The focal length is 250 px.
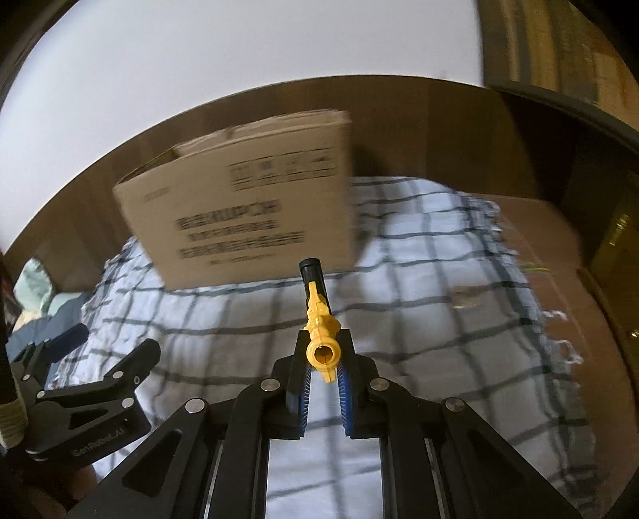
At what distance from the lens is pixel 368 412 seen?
63 mm

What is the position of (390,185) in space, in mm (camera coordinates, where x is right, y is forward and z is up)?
(109, 369, 144)

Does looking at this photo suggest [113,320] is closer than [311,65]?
Yes

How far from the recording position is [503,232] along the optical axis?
0.980 ft

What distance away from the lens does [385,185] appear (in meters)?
0.37

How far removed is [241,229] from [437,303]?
0.19 m

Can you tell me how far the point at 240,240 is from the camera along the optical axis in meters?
0.22

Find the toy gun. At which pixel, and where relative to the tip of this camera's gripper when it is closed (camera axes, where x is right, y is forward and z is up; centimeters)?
(319, 319), offset (-0.3, -1.3, 1.5)

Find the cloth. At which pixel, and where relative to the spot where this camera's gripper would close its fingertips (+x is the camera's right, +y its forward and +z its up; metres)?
[419, 279], offset (0.094, 0.103, 0.032)

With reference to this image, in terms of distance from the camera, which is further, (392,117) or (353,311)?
(392,117)

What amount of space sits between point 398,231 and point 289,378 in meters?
0.25

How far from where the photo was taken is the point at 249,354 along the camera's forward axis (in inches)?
7.96

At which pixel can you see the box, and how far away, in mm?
(248, 215), 203 mm

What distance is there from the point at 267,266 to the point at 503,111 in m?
0.46

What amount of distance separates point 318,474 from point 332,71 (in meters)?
0.49

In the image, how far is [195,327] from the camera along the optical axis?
228 millimetres

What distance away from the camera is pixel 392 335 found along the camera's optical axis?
0.643 feet

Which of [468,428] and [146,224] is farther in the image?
[146,224]

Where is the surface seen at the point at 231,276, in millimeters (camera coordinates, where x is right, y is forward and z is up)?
(-99, 253, -2)

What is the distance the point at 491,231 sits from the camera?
0.936 ft
